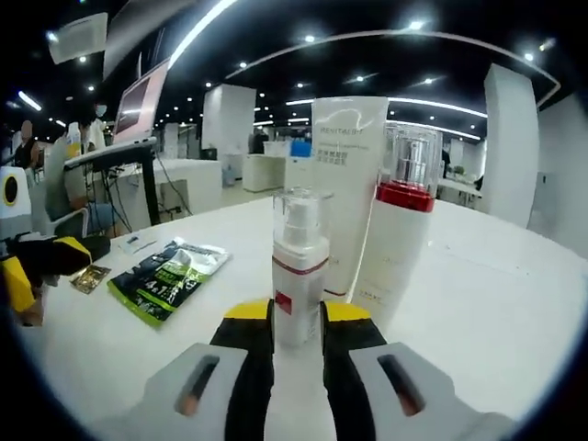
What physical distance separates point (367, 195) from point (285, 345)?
13.4cm

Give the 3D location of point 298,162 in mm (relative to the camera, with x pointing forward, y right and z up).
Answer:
(2775, 6, 793)

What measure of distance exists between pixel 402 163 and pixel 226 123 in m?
4.669

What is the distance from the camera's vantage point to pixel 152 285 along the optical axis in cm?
17.1

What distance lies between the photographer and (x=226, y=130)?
12.932 feet

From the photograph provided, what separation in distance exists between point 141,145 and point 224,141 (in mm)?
4154

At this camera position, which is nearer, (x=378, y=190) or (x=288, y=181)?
(x=378, y=190)

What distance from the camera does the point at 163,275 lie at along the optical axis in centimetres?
19.3

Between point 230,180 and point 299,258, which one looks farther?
point 230,180

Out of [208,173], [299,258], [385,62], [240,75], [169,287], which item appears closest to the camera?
[299,258]

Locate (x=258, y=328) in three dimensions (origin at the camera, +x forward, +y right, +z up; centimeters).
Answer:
(7.5, -1.7, -5.0)

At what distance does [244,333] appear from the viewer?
70mm

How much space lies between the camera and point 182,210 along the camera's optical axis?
68.53 inches

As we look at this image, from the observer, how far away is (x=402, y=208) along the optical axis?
10.1 centimetres

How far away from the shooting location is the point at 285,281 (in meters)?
0.105

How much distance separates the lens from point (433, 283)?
205 mm

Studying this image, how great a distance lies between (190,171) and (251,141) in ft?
7.100

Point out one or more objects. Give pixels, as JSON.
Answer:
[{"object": "desk", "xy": [478, 303]}]
